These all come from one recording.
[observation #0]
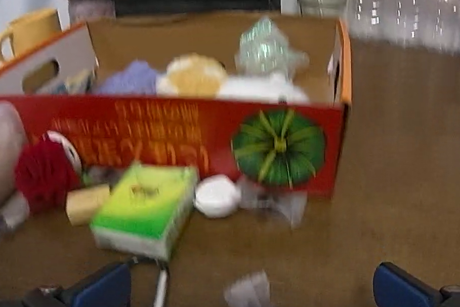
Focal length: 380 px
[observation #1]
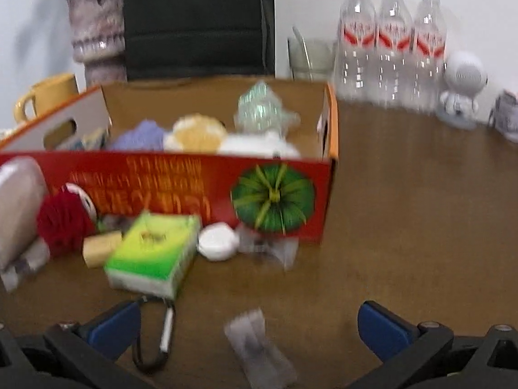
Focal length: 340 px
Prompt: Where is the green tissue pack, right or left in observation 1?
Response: left

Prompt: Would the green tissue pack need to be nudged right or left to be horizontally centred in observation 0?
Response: right

